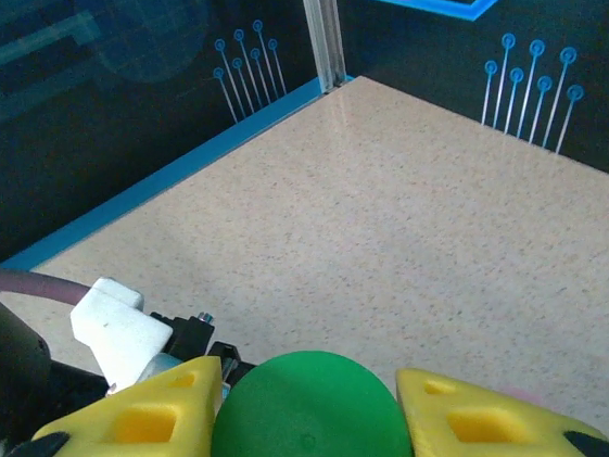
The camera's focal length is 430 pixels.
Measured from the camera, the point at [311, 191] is 58cm away.
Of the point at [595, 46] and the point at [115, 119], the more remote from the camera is the point at [115, 119].
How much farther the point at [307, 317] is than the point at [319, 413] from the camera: 38cm.
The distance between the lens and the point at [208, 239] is 56cm.
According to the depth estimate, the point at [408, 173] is 57cm from the camera.
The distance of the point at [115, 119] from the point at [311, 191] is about 31cm.
